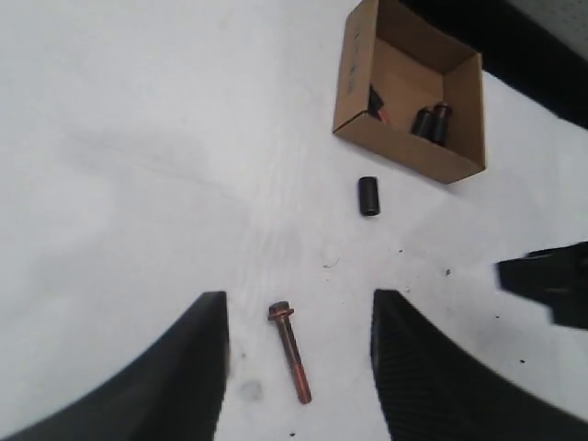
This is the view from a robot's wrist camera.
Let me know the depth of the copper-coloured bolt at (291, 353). 32.7 cm
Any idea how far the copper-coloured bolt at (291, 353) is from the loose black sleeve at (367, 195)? 15.6 cm
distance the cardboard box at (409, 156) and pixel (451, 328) 16.6 cm
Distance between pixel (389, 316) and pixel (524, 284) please 22.2 cm
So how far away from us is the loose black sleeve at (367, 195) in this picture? 40.7 cm
